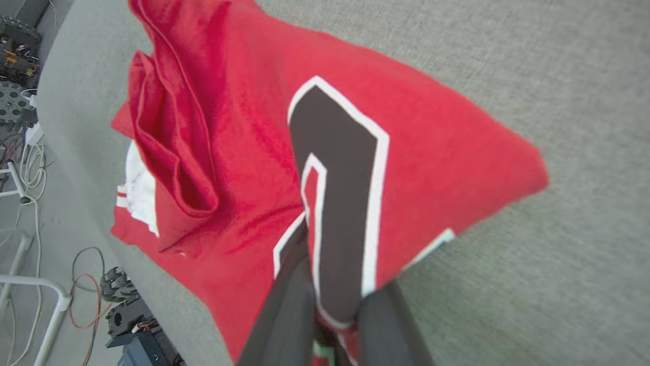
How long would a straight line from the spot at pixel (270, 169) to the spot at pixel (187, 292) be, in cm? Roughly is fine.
They're about 11cm apart.
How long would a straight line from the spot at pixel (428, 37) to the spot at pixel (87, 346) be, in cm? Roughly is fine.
They're about 127cm apart.
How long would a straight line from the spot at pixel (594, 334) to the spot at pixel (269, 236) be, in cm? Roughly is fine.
They're about 14cm apart.
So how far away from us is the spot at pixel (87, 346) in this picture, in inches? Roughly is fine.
The spot at pixel (87, 346) sits about 33in away.
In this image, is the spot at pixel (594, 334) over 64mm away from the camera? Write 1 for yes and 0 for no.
1
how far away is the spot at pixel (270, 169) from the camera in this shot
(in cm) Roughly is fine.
The camera is 14cm from the spot at pixel (270, 169).
